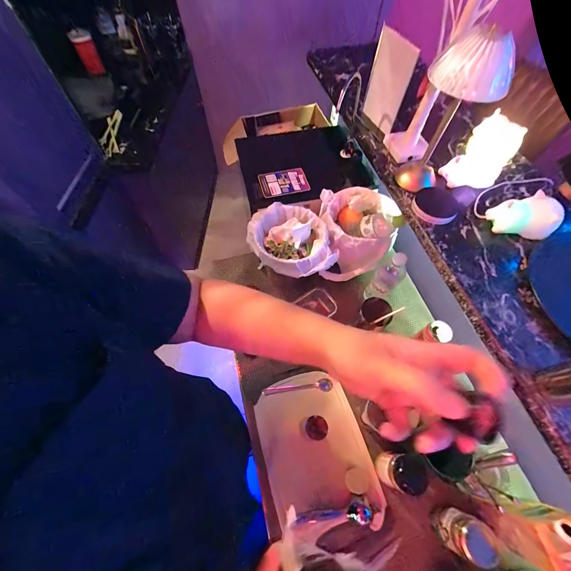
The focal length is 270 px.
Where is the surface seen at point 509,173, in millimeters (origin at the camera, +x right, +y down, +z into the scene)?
(621, -309, 744)

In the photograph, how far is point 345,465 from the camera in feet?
2.008

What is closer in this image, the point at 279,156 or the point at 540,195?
the point at 540,195

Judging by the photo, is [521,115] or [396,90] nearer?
[396,90]

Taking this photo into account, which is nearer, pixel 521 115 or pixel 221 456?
pixel 221 456

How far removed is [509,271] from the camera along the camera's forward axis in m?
0.581

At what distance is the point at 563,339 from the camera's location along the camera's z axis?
511mm

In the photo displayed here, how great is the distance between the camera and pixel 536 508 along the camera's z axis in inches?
19.30

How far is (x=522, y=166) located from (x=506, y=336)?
1.898ft

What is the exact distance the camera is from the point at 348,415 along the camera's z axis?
0.675 meters

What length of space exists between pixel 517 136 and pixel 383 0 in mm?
961

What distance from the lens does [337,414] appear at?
676mm

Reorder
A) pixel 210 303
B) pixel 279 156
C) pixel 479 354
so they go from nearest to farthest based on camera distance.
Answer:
pixel 479 354 → pixel 210 303 → pixel 279 156

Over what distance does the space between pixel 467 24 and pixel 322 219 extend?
0.485 meters

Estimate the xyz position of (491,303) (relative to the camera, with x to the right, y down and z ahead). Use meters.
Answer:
(0.415, 0.036, 0.542)

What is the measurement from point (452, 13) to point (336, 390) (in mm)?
860

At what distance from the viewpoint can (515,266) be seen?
1.938 feet

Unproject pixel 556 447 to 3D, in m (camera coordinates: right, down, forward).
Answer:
(0.437, 0.261, 0.434)

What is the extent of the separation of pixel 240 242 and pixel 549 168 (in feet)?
5.300

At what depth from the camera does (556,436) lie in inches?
17.08

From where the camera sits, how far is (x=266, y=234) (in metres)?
0.775

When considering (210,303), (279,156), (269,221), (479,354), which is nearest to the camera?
(479,354)

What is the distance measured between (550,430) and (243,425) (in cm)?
58.9
